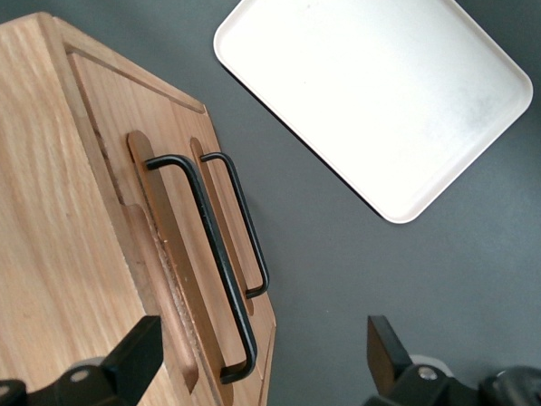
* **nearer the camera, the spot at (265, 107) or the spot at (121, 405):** The spot at (121, 405)
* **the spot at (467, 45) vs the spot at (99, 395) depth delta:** 36.9 cm
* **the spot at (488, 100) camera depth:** 46.7 cm
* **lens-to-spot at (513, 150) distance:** 47.3 cm
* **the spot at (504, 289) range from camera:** 50.3 cm
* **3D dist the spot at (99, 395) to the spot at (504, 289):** 57.5 cm
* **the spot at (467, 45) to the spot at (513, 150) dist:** 15.9 cm
